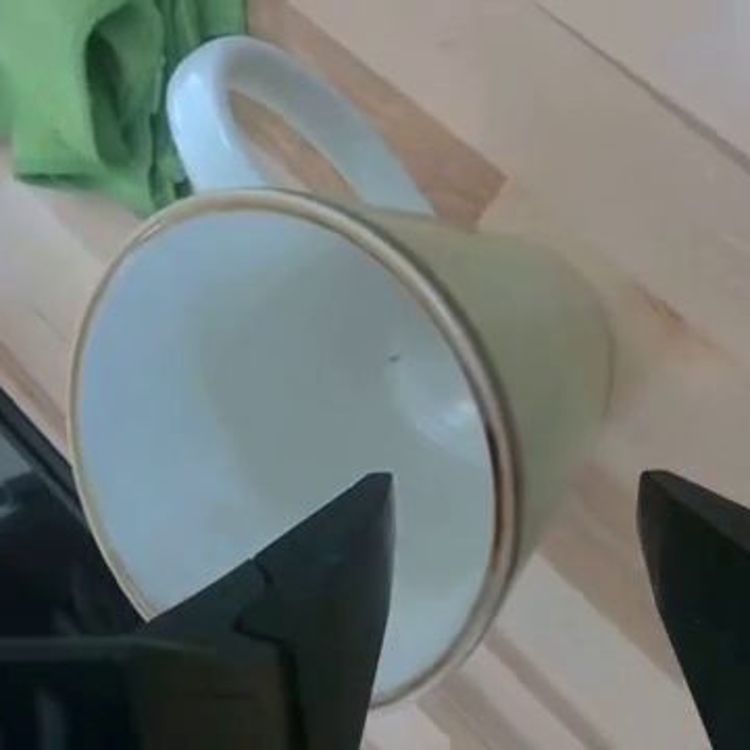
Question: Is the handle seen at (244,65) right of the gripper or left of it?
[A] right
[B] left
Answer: B

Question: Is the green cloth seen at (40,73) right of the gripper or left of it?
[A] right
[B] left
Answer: B

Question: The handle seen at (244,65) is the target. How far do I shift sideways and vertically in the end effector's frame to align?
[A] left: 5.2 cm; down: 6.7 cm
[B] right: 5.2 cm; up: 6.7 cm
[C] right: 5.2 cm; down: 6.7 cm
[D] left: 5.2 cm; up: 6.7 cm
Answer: D

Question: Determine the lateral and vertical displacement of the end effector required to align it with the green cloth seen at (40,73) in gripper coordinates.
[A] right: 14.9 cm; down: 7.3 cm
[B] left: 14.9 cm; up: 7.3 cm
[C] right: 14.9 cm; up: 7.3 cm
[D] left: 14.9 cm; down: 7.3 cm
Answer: B

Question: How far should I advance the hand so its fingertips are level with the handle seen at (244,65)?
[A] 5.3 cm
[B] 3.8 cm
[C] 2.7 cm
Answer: A

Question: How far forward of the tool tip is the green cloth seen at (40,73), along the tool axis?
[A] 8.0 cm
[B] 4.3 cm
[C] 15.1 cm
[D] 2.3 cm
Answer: C

